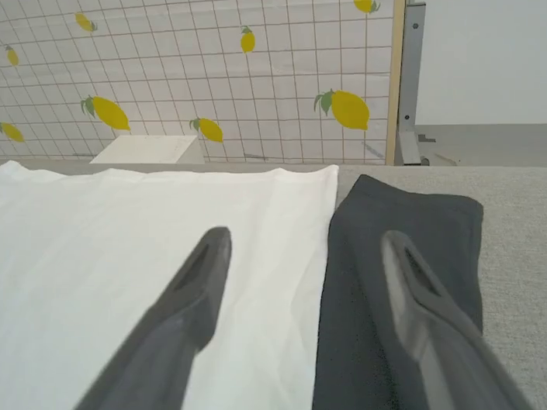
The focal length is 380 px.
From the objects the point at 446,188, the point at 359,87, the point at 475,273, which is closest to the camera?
the point at 475,273

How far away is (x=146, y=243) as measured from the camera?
0.290 m

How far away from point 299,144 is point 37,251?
0.676 metres

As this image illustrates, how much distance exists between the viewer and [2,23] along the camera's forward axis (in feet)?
2.913

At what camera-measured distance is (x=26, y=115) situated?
3.441 feet

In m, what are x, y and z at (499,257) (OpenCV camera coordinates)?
(0.147, 0.034, 0.240)

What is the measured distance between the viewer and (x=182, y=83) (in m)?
0.879

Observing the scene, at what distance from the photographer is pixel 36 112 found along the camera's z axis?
103.4cm

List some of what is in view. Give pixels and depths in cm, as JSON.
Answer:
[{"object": "grey post", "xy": [413, 82], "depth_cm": 89.9}]

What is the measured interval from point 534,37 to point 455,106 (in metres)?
0.214

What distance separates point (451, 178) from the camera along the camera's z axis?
0.329 m

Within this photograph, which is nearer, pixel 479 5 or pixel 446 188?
pixel 446 188

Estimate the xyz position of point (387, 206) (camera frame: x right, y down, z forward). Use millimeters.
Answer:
(87, 1, 286)

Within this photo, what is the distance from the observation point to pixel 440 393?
6.8cm

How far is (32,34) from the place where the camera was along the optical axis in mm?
889

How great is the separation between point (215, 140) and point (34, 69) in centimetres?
47.4

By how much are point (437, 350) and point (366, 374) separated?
125mm

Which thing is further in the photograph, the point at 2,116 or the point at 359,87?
the point at 2,116
